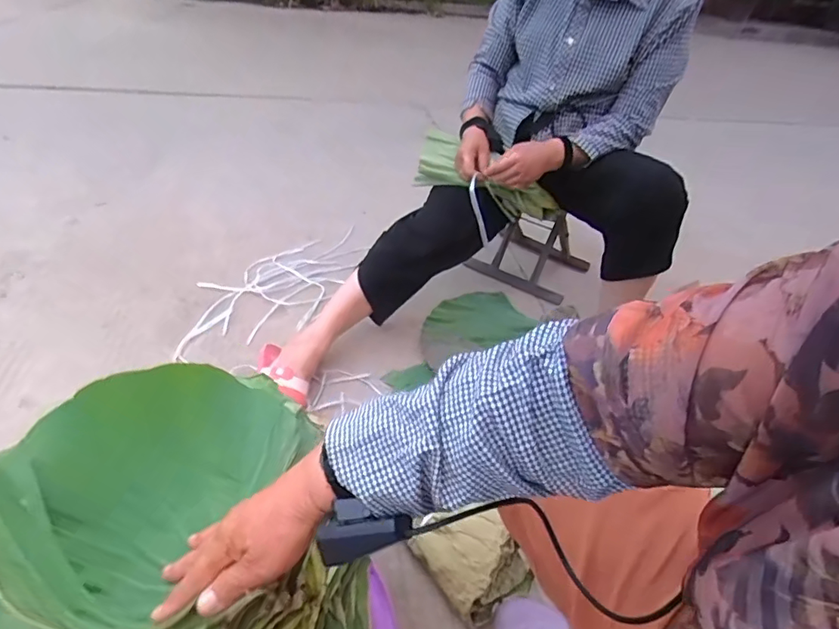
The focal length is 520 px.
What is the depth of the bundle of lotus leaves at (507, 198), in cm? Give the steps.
Opposite edges: (419, 156), (559, 208)
Physical size ≈ 37.5 cm
Apparent size = √((559 - 419)² + (208 - 156)²) = 149 px
Distance from the camera = focal length × physical size / apparent size = 520 × 37.5 / 149 = 130.9 cm
